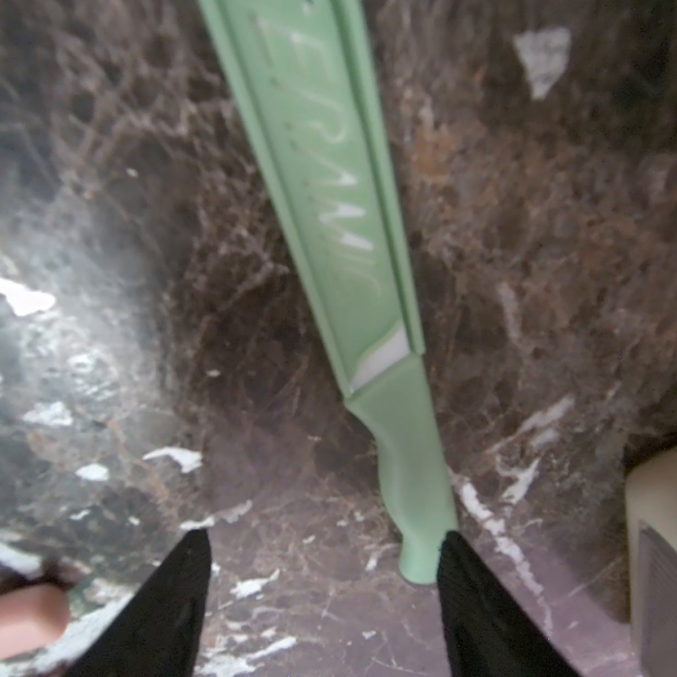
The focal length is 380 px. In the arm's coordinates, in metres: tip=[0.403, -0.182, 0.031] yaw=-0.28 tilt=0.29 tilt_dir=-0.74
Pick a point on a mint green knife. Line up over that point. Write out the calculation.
Mint green knife: at (339, 233)
Going straight down, the gripper lands at: (310, 501)
Error right in the image ~ 0.007 m
Error up in the image ~ 0.071 m
Image right, in the arm's axes = (cos(yaw), sin(yaw)) = (cos(-0.28), sin(-0.28)) = (0.961, -0.276)
Image up, in the arm's axes = (-sin(yaw), cos(yaw)) = (0.276, 0.961)
Move = error right * image right + error up * image up = 0.007 * (0.961, -0.276) + 0.071 * (0.276, 0.961) = (0.026, 0.066) m
Target = tip + move = (0.403, -0.182) + (0.026, 0.066) = (0.429, -0.116) m
Length of the move = sqrt(0.026**2 + 0.066**2) = 0.071 m
Lined up before moving (within 0.02 m)? 0.071 >= 0.02, so no
